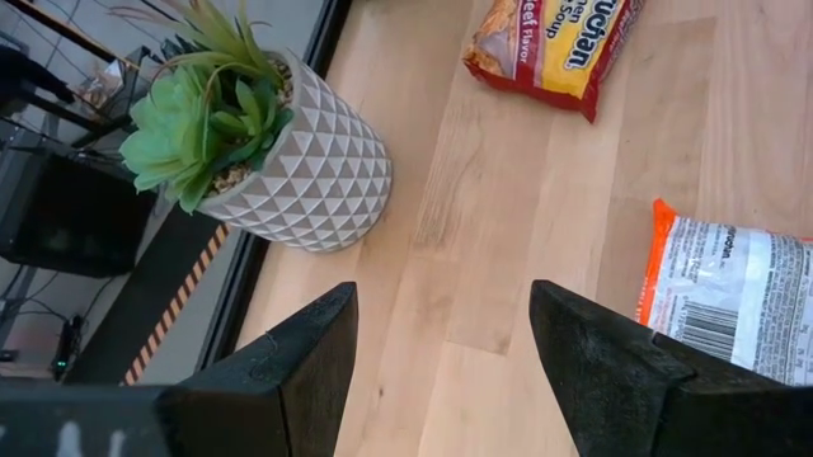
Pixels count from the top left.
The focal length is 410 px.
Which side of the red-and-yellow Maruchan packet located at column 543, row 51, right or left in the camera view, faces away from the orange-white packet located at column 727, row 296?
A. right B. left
B
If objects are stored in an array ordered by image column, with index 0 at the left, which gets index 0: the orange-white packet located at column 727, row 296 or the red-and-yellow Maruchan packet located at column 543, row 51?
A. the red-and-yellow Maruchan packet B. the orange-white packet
A
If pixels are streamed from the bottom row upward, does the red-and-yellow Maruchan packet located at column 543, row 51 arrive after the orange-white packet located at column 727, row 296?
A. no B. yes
B
